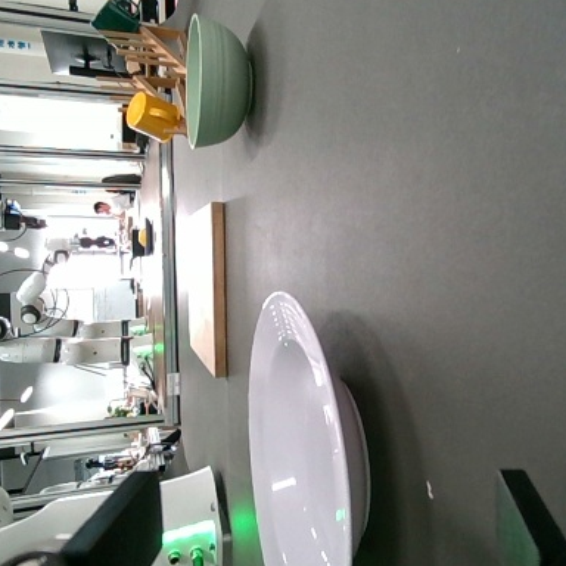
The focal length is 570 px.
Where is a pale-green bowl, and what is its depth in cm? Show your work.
Position in the image: (218, 64)
Opposite edges: (218, 24), (218, 142)
Span in the image = 142 - 24 = 118 px
Actual span: about 11.2 cm
Distance from the camera = focal length * actual span / span in the image = 570 * 11.2 / 118 = 54.1 cm
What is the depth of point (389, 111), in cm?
29.1
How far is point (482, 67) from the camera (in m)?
0.217
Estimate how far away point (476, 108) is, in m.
0.221
